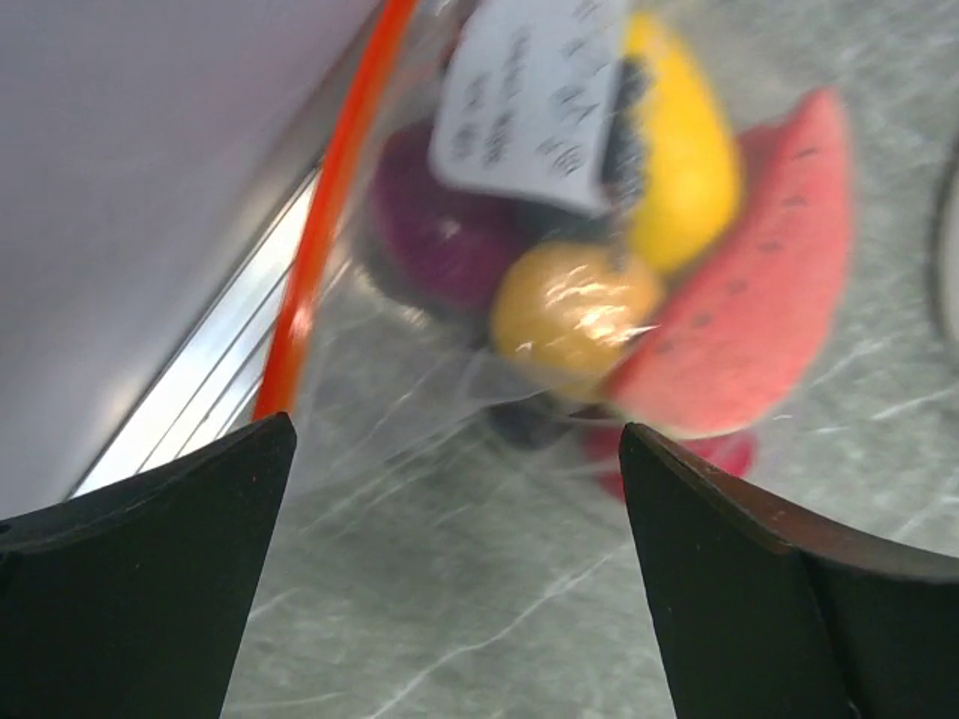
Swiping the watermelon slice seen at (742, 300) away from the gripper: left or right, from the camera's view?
right

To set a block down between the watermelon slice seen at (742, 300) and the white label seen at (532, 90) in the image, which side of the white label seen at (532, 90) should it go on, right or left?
right

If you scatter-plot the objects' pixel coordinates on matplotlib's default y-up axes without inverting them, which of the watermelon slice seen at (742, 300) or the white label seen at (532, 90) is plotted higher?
the watermelon slice

